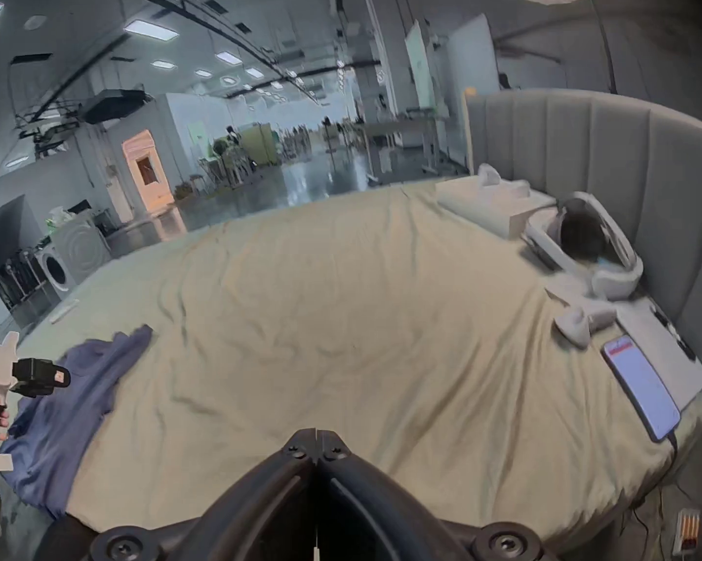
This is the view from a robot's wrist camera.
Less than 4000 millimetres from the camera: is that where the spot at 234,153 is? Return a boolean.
False

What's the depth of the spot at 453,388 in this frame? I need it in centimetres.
28.5 centimetres.

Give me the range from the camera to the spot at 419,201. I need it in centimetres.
85.7 centimetres.

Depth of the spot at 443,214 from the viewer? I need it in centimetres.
73.1 centimetres.

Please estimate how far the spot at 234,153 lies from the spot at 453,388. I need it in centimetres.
688.1 centimetres.

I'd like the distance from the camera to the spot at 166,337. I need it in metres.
0.438 metres.

